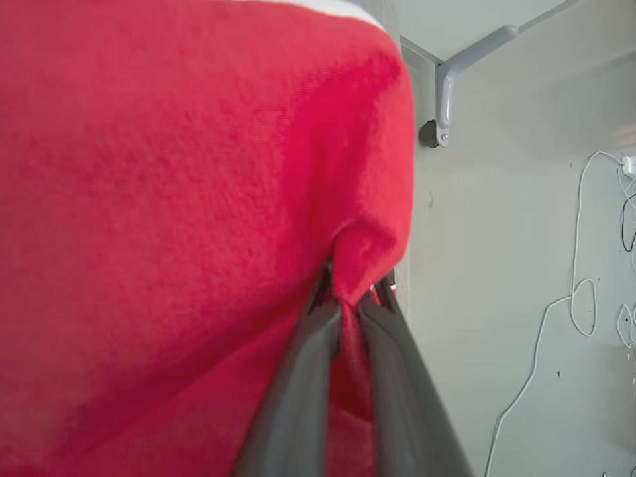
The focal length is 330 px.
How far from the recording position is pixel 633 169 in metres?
1.714

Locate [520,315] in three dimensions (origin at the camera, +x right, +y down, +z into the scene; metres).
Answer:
(0.626, 0.238, 0.975)

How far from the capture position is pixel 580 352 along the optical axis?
1203mm

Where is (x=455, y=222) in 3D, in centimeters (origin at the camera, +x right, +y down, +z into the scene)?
(35.5, -4.0, 82.8)

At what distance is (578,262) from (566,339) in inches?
12.65

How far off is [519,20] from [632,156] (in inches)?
71.09

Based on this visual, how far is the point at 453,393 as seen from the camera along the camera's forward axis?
788 millimetres

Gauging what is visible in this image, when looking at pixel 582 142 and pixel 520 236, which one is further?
pixel 582 142

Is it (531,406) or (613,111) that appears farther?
(613,111)

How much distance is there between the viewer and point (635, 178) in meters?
1.717

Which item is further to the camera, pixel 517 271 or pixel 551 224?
pixel 551 224

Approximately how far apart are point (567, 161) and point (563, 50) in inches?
19.82

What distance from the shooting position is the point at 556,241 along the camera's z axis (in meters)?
1.141

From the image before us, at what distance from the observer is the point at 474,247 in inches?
34.06

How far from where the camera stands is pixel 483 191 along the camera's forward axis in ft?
2.986

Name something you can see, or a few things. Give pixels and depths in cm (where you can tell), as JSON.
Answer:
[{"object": "red garment", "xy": [144, 232]}, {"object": "pale floor", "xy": [495, 264], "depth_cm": 91.9}]

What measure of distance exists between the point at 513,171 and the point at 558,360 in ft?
2.273

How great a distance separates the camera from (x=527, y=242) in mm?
1030
